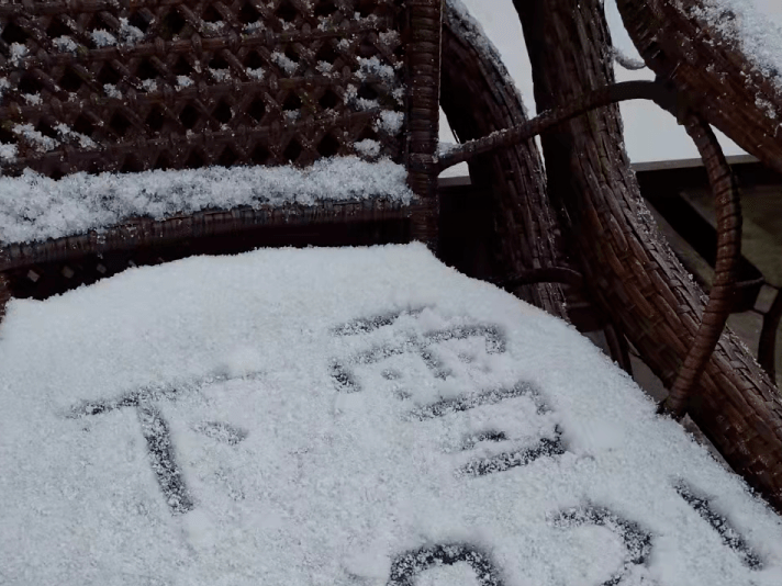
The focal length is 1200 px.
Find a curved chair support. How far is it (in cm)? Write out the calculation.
Location: (721, 266)
Edges: (681, 415), (714, 133)
Span in pixels = sqrt((714 - 681)**2 + (415 - 133)**2) = 284 px
Real span ~ 21.0 cm
Depth = focal length * real span / span in pixels = 1200 * 21.0 / 284 = 88.7 cm
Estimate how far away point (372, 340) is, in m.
0.947
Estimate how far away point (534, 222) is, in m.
1.072
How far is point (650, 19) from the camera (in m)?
0.905
